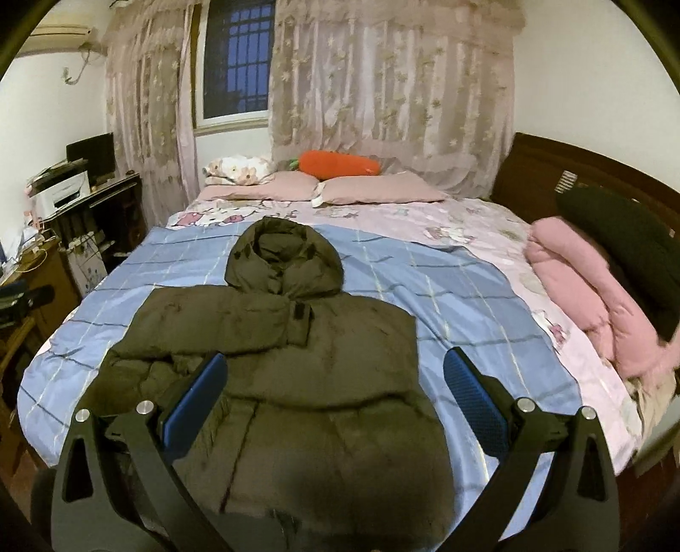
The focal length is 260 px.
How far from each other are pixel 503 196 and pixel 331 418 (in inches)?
73.00

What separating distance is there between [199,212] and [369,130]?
1124mm

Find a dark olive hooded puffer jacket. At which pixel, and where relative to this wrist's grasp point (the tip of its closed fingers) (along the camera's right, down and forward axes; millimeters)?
(323, 382), offset (-21, 126, 248)

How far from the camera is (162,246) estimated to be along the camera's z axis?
86.1 cm

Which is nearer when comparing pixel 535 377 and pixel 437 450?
pixel 437 450

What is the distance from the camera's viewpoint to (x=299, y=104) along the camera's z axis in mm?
1360

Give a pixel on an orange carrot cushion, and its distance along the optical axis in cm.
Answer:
[340,164], 148.8 cm

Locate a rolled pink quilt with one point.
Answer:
[574,297]

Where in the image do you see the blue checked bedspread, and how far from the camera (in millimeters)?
[459, 297], 631 millimeters

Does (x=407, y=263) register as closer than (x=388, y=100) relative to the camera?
Yes

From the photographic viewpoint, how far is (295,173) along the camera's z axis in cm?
146.7

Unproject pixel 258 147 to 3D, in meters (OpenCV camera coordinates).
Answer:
(-0.525, -0.870, 1.552)

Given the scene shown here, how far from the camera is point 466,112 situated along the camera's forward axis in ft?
4.432

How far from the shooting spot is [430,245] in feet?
2.965

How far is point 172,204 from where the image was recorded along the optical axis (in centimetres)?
159.4

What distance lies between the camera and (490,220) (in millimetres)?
1212

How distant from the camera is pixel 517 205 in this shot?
139.0 centimetres

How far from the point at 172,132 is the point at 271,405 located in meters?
1.851

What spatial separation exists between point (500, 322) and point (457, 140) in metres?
1.436

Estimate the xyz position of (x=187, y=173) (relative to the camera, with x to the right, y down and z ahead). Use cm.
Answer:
(-105.8, -73.7, 154.0)

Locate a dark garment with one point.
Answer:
(629, 238)

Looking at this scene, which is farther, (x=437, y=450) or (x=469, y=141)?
(x=469, y=141)
